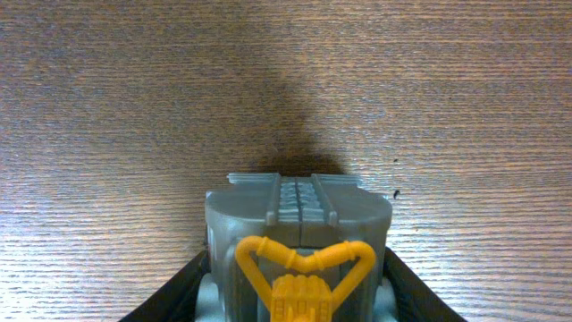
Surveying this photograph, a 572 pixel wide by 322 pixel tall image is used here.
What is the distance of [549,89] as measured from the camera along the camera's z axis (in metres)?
0.125

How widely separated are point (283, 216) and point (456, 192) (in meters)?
0.098

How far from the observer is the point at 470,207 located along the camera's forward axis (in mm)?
133

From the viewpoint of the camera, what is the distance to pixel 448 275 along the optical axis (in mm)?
138

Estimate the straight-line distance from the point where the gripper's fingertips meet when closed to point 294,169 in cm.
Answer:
4.5

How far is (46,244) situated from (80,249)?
0.050 ft

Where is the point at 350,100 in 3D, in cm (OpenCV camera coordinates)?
(2.9, -2.5, 12.3)

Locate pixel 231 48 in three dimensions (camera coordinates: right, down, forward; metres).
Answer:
(-0.021, -0.045, 0.118)

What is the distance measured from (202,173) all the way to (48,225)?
72 mm

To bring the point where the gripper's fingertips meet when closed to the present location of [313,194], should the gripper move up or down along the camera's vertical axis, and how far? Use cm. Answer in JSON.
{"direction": "up", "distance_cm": 2.4}

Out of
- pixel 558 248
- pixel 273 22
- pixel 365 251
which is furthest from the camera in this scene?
pixel 558 248

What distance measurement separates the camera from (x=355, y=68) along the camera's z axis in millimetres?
121

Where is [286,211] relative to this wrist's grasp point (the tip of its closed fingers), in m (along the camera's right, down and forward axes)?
(0.001, -0.021, -0.019)

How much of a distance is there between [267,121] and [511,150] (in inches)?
4.34

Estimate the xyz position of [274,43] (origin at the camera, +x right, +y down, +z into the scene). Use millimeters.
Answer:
(-3, -48, 118)

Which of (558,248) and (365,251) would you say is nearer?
(365,251)

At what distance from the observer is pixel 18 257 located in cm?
12.9

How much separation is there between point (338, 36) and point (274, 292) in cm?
10.0

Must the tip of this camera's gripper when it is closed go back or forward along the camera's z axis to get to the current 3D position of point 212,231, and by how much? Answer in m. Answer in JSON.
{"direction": "back", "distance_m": 0.021}

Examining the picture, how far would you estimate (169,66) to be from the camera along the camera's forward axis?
11.8 centimetres

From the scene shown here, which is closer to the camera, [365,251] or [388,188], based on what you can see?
[365,251]

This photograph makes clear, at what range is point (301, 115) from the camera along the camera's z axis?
12.3cm

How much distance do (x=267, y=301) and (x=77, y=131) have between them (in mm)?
109

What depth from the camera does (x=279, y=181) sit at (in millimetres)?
102

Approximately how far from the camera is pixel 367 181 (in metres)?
0.129

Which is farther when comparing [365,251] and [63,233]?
[63,233]

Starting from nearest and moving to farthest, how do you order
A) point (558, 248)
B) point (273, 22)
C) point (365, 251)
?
point (365, 251) → point (273, 22) → point (558, 248)
